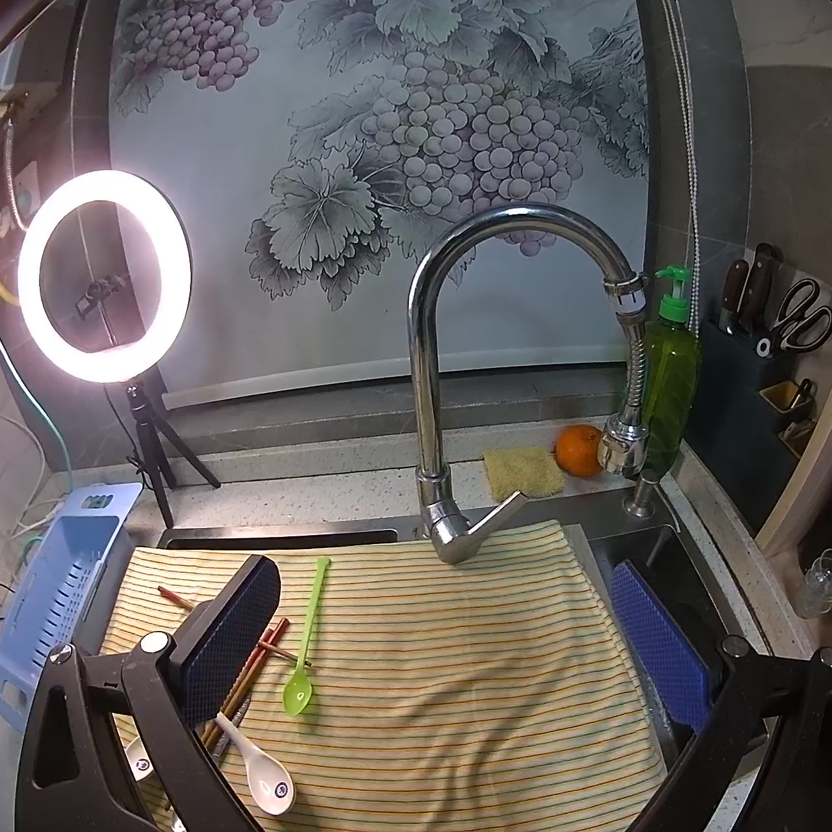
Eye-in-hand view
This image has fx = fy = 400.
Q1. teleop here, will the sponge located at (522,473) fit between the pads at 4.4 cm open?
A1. No

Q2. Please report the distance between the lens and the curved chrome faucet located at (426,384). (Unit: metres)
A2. 0.320 m

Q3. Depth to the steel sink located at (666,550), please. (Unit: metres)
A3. 0.400 m

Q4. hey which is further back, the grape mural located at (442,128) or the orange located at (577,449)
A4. The orange

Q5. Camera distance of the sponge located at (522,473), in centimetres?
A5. 48.7 cm

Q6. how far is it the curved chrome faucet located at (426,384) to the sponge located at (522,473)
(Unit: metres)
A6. 0.218 m

